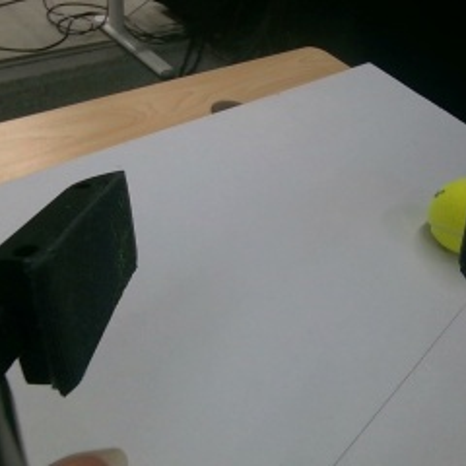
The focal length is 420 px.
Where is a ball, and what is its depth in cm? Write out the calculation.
Pixel: (449, 212)
Edges: (440, 246), (455, 181)
Span in pixels = sqrt((455 - 440)^2 + (246 - 181)^2) = 67 px
True span ≈ 5.6 cm
Distance from the camera = focal length * true span / span in pixels = 420 * 5.6 / 67 = 35.1 cm
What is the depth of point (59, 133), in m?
0.40
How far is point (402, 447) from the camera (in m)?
0.25
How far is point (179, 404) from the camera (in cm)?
23.6
